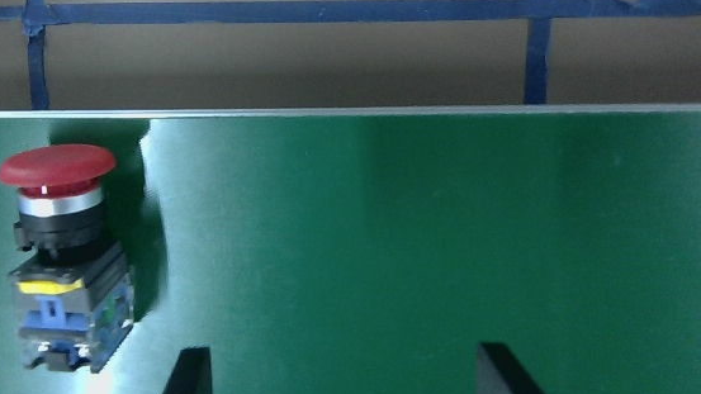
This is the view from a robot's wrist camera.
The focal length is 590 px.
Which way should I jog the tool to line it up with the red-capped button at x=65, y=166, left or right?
left

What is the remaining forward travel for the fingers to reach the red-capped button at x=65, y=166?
5.4 cm

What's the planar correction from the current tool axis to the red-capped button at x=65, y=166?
left by 9.4 cm, up by 4.9 cm

